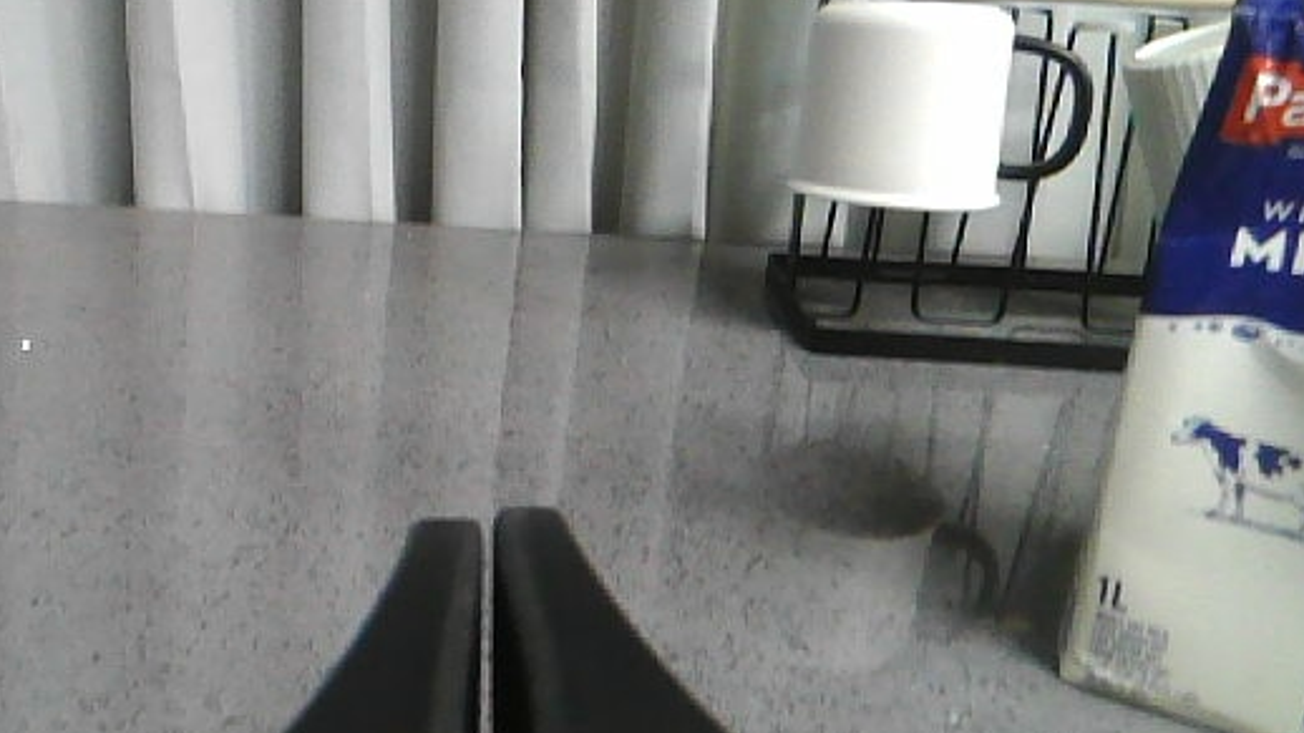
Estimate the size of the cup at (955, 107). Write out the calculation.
Actual span ≈ 12.7 cm
Edge pixels: (803, 95), (1089, 119)
Span in pixels = √((1089 - 803)² + (119 - 95)²) = 287 px
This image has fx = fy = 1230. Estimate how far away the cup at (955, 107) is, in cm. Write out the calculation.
Distance = focal length · actual span / span in pixels = 1230 · 12.7 / 287 = 54.4 cm
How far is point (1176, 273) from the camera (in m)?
0.306
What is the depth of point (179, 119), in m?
0.770
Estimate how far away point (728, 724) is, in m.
0.318
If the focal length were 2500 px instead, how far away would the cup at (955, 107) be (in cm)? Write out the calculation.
Distance = focal length · actual span / span in pixels = 2500 · 12.7 / 287 = 110.6 cm
